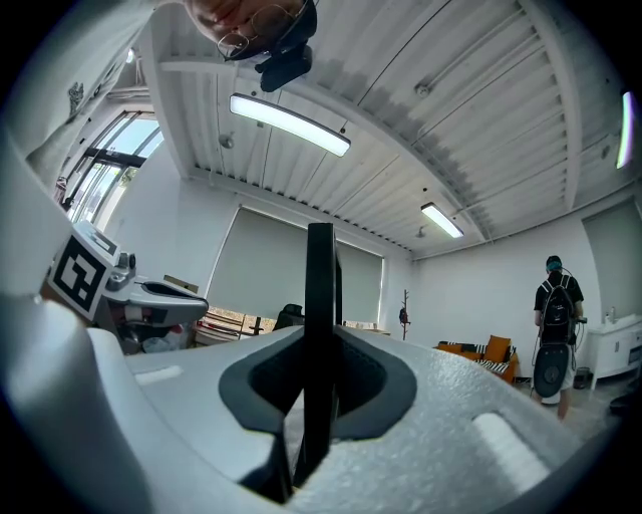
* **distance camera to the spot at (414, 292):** 3.40 m
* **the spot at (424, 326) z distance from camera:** 2.85 m
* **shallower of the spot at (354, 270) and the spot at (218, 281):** the spot at (218, 281)
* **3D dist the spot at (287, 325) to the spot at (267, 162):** 2.38 m
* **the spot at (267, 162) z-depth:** 1.88 m
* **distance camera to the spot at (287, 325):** 2.08 m
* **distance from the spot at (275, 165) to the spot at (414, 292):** 4.04 m
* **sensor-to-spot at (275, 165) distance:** 1.91 m
